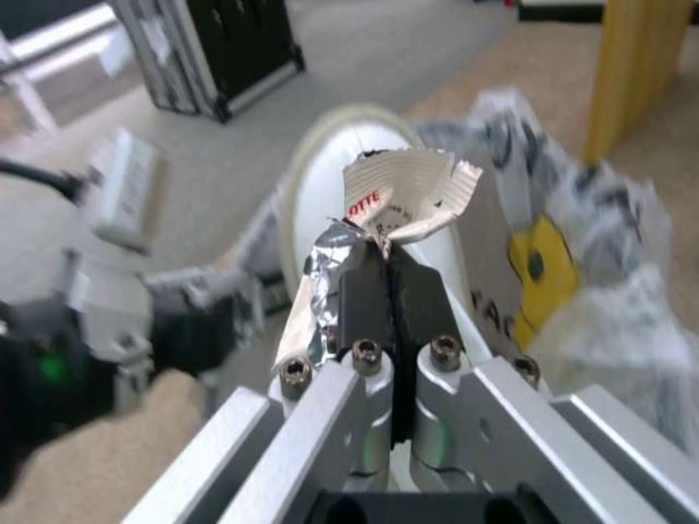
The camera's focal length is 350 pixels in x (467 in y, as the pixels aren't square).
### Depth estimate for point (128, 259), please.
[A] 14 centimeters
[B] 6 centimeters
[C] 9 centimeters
[A]

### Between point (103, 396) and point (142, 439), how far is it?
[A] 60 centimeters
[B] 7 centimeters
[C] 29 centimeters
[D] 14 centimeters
[A]

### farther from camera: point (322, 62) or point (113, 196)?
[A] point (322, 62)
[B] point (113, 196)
[A]

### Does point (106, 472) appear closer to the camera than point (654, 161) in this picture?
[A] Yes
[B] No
[A]

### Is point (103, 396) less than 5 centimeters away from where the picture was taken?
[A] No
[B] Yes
[A]

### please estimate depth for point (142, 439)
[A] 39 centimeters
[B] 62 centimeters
[B]

